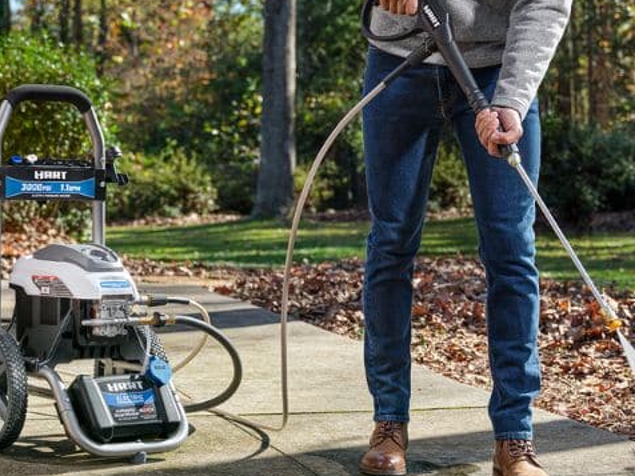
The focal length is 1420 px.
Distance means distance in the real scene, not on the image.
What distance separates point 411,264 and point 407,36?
641 millimetres

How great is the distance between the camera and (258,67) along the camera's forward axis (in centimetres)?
2753

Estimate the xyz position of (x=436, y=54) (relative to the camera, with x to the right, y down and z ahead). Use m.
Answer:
(0.32, -0.50, 3.86)

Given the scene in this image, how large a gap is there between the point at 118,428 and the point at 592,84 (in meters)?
25.7

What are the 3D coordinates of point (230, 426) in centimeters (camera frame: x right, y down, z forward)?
(-29, 62, 467)

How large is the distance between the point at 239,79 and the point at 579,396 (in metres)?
22.0

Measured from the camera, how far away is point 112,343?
163 inches

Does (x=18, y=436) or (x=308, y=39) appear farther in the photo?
(x=308, y=39)

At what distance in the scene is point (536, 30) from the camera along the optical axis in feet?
12.3

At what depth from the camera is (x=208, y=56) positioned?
2923cm

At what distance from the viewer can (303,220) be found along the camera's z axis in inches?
829

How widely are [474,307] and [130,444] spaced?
4374mm

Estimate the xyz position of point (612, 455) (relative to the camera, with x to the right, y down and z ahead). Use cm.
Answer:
(88, 65, 422)

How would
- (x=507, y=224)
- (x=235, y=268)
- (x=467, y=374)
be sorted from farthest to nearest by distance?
(x=235, y=268) → (x=467, y=374) → (x=507, y=224)

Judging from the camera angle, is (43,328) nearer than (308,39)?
Yes

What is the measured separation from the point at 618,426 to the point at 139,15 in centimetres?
2763

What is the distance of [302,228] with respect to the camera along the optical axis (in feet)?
62.6

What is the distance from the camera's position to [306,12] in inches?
1031

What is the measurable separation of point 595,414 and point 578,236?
10.9 m

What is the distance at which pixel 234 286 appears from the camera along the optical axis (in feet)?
32.7

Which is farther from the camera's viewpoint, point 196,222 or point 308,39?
point 308,39

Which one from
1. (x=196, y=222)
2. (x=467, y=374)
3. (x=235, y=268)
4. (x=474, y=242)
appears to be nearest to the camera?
(x=467, y=374)

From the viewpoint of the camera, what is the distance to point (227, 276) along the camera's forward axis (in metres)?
11.1
